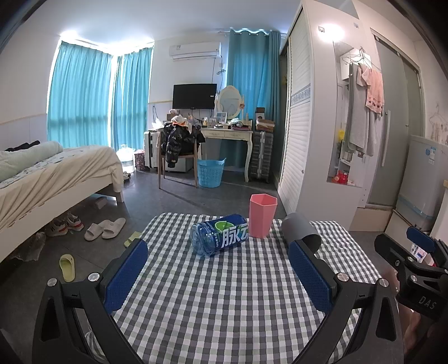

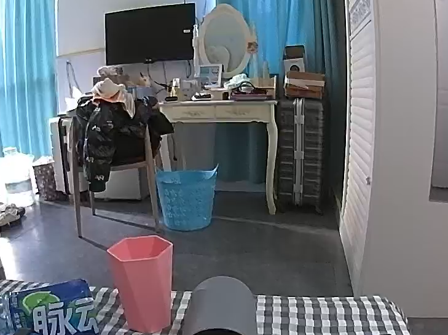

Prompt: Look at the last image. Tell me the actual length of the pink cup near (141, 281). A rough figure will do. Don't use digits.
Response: four inches

